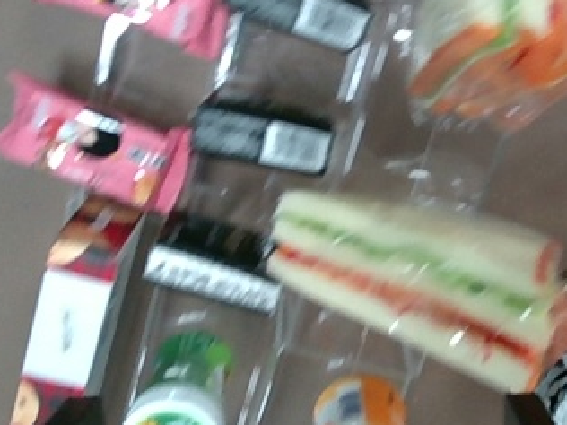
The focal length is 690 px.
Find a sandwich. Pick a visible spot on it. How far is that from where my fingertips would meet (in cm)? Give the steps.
Where the fingertips would meet: at (310, 401), depth ≈ 15.5 cm
Sandwich: at (463, 287), depth ≈ 28.9 cm
Forward = object depth - fingertip depth = 28.9 - 15.5 = 13.4 cm
Right of the fingertips ≈ 5.6 cm
Down from the fingertips ≈ -0.2 cm
Distance = √(forward² + right² + down²) = √(13.4² + 5.6² + (-0.2)²) = 14.5 cm
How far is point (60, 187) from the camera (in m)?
0.508
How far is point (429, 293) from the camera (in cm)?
29.9
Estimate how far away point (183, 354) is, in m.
0.419
